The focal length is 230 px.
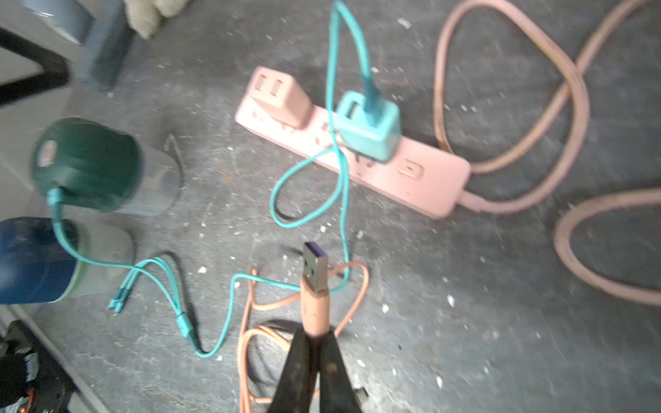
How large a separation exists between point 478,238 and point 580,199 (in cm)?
7.0

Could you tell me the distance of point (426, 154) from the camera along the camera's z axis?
18.0 cm

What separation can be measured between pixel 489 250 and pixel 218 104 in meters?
0.34

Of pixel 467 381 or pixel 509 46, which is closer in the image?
pixel 467 381

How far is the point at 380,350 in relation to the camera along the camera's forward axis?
0.19 m

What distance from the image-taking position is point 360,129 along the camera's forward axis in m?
0.15

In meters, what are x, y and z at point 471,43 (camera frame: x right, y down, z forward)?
(0.142, -0.141, 0.213)

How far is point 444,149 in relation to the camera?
201mm

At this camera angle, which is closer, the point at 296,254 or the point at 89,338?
the point at 296,254

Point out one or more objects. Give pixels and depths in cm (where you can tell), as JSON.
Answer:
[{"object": "teal cable", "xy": [345, 243]}, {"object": "orange cable", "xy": [314, 307]}, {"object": "strip", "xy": [422, 171], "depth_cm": 17.8}]

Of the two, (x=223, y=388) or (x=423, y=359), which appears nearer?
(x=423, y=359)

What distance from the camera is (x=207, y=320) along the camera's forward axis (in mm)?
260

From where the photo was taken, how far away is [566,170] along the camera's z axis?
0.551ft

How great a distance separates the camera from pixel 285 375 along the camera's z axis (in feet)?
0.23

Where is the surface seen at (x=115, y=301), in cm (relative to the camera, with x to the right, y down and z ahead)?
(-26.6, 11.6, 30.4)

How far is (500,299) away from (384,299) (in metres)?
0.08

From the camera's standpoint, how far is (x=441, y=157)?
0.17m

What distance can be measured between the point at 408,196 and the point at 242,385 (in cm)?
22.4
